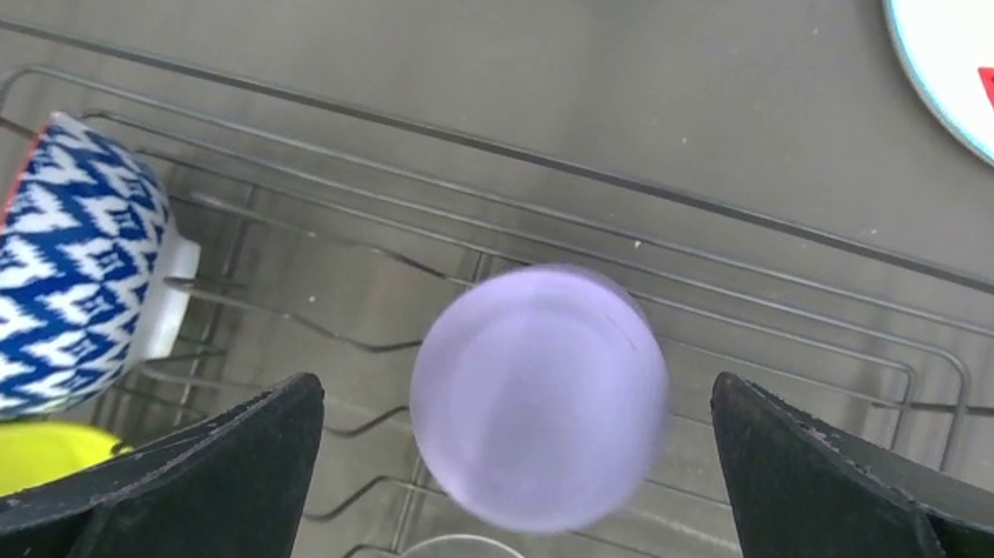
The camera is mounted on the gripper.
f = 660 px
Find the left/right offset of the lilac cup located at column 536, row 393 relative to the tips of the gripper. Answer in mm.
Right 5 mm

